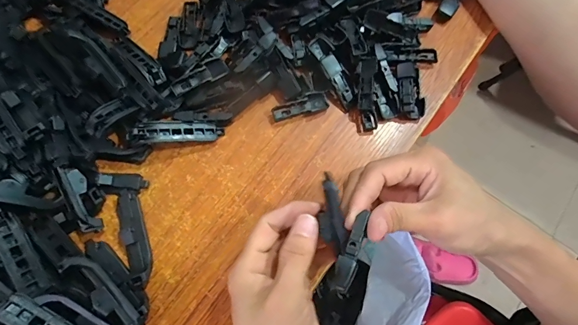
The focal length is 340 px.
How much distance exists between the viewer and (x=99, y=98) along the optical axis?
0.935 feet

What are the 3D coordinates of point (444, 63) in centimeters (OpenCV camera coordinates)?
(15.1, -9.7, 32.7)

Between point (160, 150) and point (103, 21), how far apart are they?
13.8cm

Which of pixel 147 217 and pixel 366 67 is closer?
pixel 147 217

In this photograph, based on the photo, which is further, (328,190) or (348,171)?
(348,171)

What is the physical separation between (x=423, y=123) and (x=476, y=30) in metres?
0.123

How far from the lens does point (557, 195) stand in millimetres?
910

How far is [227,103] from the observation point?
0.303m

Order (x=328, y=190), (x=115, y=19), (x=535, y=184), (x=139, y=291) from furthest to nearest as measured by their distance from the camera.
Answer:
(x=535, y=184) > (x=115, y=19) > (x=139, y=291) > (x=328, y=190)

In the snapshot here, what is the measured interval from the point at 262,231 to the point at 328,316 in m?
0.463

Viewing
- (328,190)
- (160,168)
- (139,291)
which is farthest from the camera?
(160,168)

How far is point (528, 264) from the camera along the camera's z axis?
232mm

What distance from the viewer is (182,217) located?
0.279 meters

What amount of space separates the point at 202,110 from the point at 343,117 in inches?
5.00

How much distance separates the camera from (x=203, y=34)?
1.061 ft

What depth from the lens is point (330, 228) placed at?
21.9cm

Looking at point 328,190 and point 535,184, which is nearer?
point 328,190

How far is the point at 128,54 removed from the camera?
0.299 m

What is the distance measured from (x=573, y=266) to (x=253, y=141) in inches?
10.26

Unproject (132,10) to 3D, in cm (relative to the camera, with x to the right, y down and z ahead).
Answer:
(-15.7, -15.2, 33.7)

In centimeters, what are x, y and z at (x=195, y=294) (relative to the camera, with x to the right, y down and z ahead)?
(-7.3, 10.4, 26.3)

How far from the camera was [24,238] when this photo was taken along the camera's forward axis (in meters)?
0.242

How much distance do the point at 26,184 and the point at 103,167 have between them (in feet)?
0.177
